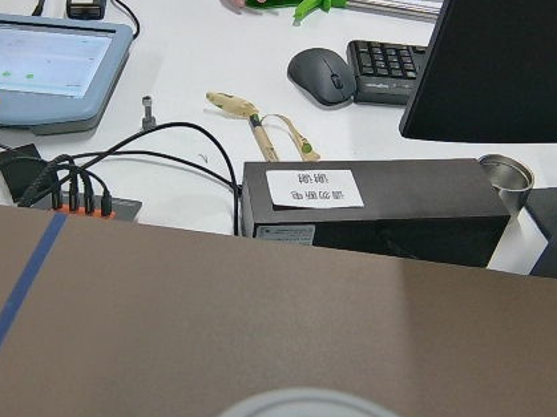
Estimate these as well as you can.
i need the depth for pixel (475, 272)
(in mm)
442mm
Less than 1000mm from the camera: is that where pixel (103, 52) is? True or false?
true
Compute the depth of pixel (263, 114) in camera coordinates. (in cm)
73cm
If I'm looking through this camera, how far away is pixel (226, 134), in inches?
28in
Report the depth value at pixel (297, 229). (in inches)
20in
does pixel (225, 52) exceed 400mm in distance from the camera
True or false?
true
